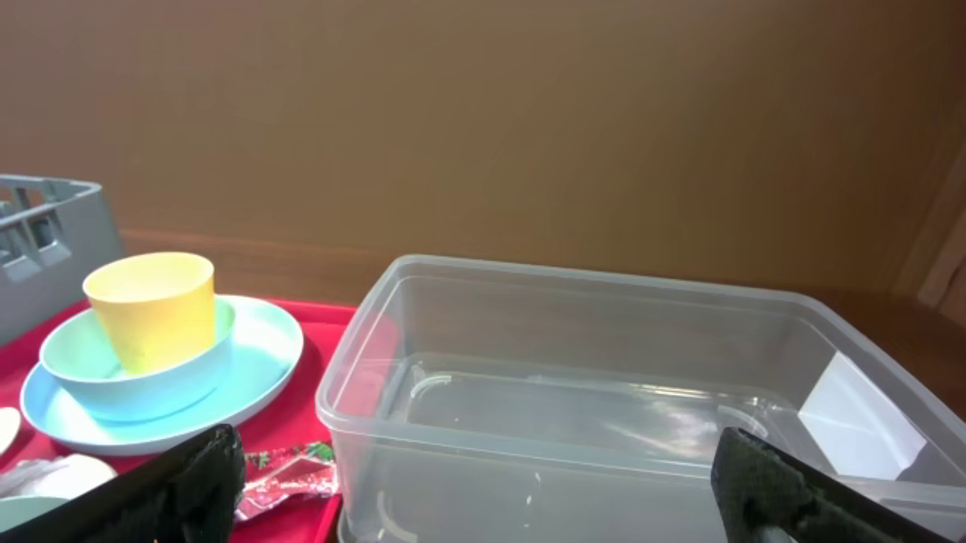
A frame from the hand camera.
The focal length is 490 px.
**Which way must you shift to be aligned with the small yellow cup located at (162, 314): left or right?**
Left

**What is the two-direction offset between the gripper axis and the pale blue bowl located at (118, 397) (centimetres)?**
Left: 22.4 cm / down: 12.6 cm

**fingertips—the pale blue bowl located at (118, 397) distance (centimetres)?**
Roughly 30.7 cm

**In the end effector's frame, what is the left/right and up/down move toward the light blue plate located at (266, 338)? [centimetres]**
Left: 18.3 cm / down: 15.6 cm

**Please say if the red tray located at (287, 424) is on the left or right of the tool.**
Left

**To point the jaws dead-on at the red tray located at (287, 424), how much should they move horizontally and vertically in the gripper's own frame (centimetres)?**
Left: 13.4 cm / down: 16.8 cm

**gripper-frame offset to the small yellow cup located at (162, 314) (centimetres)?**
Left: 20.8 cm / down: 8.7 cm / forward: 20.3 cm

